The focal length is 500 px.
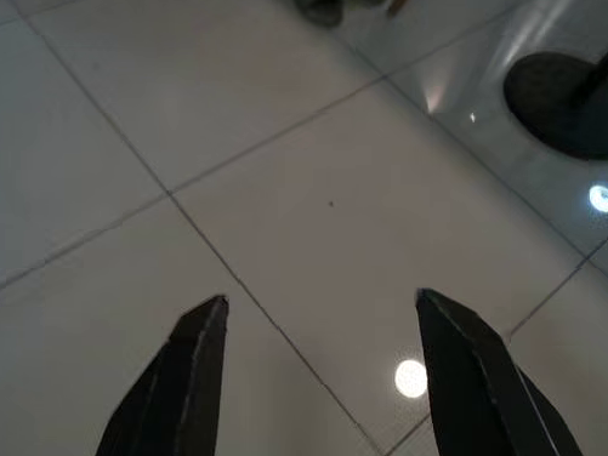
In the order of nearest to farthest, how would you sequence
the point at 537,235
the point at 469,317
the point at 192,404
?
the point at 192,404, the point at 469,317, the point at 537,235

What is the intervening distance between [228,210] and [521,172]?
23.83 inches

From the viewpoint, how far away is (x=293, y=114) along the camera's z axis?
3.347ft

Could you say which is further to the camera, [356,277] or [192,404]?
[356,277]

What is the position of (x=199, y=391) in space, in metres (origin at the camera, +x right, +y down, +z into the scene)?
(-0.017, 0.027, 0.079)

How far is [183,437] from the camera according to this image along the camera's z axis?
0.07 m

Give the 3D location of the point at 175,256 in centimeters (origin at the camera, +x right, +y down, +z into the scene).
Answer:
(-21.6, 4.9, 83.1)

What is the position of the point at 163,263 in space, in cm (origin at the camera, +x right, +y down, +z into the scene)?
(-23.5, 6.0, 82.2)

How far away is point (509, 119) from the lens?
1.12 m

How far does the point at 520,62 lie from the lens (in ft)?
3.94

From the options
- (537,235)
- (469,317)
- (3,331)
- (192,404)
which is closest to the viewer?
(192,404)

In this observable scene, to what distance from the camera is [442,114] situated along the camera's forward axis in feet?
3.58

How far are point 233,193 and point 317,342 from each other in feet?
1.01

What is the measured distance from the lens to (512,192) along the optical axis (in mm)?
1017

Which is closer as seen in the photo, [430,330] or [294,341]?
[430,330]

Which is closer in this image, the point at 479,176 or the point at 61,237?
the point at 61,237

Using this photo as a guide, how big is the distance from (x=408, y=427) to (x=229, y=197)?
0.49 metres

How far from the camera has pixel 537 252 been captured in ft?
3.10

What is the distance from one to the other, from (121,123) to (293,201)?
0.36m

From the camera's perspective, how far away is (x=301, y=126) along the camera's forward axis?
3.299 feet

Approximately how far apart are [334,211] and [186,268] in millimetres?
284

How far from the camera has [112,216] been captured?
850 millimetres

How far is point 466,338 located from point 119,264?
2.628 ft
